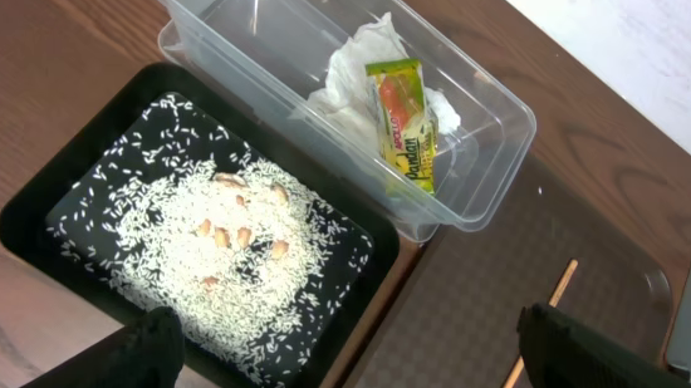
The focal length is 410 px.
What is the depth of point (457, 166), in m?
0.43
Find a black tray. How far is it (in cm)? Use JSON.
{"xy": [32, 214], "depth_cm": 32.3}
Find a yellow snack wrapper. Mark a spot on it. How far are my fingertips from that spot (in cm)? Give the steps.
Where the fingertips would meet: at (345, 327), depth ≈ 9.5 cm
Yellow snack wrapper: at (408, 123), depth ≈ 39.5 cm
Forward = object depth - fingertip depth = 39.5 - 9.5 = 30.0 cm
Right of the fingertips ≈ 5.9 cm
Down from the fingertips ≈ -9.1 cm
Straight-line distance = sqrt(forward^2 + right^2 + down^2) = sqrt(30.0^2 + 5.9^2 + (-9.1)^2) = 31.9 cm
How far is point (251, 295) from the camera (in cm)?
36.3
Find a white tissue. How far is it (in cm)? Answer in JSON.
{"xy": [341, 102], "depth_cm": 40.3}
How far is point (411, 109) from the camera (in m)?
0.39
